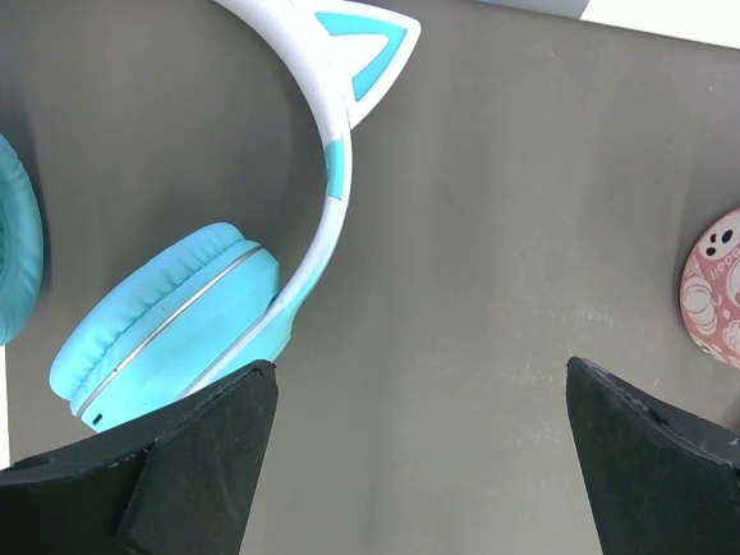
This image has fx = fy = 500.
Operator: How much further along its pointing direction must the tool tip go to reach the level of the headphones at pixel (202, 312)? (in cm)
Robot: 2.3
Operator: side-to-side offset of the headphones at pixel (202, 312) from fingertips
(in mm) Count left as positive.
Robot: 72
